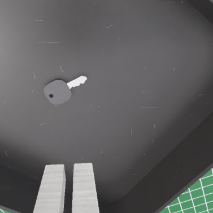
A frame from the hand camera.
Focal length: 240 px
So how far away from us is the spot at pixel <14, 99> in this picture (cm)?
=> 22.6
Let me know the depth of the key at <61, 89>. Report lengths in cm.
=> 22.3
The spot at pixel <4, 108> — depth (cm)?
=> 22.9
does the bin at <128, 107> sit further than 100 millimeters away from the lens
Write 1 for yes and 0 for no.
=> 1
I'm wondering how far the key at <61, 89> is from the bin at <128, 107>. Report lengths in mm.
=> 69
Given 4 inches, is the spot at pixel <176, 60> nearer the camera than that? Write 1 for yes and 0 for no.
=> 0
